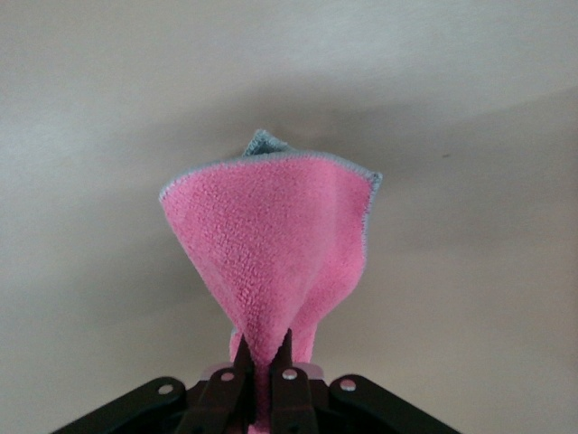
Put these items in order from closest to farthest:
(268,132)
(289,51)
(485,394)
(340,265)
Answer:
(340,265) → (289,51) → (268,132) → (485,394)

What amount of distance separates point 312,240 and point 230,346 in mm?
78

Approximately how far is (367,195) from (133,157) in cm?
19.6

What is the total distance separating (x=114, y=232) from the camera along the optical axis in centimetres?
31.5

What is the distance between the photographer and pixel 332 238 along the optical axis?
0.600 ft

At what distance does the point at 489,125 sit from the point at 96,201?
12.75 inches

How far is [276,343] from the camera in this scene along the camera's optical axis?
0.136m

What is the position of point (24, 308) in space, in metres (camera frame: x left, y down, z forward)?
(0.276, 0.094, 0.358)

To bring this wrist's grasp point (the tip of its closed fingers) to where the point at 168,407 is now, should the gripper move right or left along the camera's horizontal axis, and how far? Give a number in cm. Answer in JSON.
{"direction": "left", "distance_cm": 2.6}

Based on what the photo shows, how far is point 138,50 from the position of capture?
256 mm

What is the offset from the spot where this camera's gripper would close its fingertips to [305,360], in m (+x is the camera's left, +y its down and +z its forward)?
(-0.018, 0.011, 0.010)

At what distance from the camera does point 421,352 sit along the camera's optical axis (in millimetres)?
332

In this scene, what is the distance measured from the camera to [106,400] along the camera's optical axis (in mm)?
398

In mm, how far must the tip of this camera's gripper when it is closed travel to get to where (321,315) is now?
32

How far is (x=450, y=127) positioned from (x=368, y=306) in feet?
0.546

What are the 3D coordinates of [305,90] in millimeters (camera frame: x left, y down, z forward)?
(-11, -93, 256)

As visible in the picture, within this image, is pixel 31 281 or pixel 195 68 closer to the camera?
pixel 195 68

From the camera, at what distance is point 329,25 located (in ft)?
0.782

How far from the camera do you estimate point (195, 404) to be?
0.328 feet

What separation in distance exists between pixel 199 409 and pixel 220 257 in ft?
0.206

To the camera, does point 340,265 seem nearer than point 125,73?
Yes

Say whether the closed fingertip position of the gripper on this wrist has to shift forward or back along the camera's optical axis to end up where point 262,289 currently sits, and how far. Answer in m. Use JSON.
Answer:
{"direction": "back", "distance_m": 0.023}

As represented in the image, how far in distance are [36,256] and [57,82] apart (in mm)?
168

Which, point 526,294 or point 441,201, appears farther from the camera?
point 526,294

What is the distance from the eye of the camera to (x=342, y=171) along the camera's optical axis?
0.196 m

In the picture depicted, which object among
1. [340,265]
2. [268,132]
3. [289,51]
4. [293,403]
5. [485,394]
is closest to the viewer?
[293,403]

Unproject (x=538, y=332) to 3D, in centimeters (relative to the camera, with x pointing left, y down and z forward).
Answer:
(-22.3, 10.2, 31.2)
